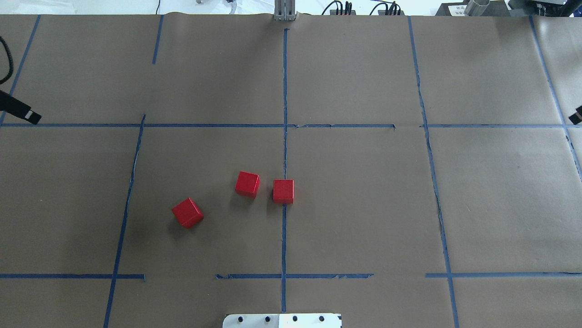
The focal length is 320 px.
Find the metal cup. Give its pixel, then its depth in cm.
(474, 7), 107.1 cm
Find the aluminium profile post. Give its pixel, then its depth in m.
(284, 10), 0.992 m
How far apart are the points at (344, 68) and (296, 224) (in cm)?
50.0
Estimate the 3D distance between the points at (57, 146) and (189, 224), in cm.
43.9
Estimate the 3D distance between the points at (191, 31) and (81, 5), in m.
0.521
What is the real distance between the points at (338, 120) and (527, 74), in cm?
61.1
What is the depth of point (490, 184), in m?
0.839
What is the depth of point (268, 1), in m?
1.189
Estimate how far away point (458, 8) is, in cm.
109.8
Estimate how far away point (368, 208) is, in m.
0.818
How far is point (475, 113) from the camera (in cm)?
91.5
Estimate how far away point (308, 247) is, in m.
0.782
